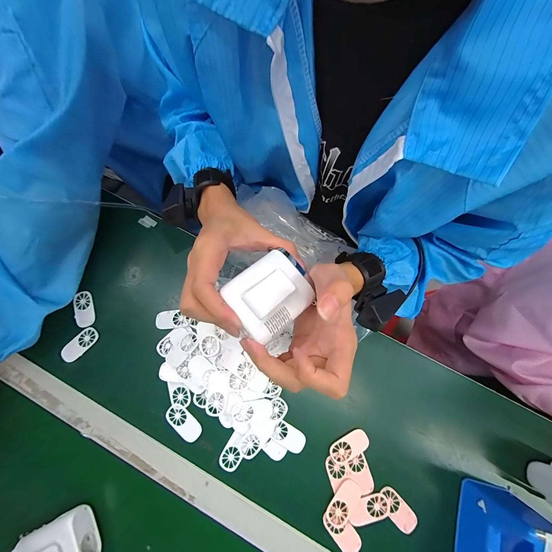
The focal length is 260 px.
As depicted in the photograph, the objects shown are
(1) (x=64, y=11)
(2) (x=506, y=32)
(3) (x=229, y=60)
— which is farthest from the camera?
(1) (x=64, y=11)

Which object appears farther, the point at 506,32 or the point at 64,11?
the point at 64,11

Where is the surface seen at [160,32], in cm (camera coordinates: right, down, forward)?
(-11.9, -25.1, 27.1)

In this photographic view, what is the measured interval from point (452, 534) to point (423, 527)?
0.041 m

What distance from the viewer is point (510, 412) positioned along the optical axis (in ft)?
1.324

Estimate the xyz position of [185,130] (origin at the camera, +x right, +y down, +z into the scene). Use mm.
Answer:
(-127, -204, 366)

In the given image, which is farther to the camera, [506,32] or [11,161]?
[11,161]

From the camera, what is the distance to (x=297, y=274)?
254 millimetres

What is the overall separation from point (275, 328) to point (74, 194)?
361 millimetres

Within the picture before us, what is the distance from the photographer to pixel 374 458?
374 millimetres

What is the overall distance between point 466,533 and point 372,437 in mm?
153

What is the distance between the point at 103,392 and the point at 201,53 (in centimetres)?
45.3

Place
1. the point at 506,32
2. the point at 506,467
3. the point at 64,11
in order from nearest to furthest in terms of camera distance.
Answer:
the point at 506,32 < the point at 64,11 < the point at 506,467

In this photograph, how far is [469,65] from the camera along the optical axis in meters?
0.155

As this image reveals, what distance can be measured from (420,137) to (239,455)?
1.420ft

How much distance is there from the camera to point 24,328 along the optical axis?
35.8cm

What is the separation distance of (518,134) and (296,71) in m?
0.169

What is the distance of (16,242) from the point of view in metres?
0.344

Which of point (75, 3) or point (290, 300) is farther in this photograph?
point (75, 3)

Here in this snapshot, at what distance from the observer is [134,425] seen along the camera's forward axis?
0.386 metres

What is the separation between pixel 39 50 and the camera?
11.94 inches

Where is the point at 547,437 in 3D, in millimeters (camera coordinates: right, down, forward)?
(400, 238, 385)

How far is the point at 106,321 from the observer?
16.92 inches
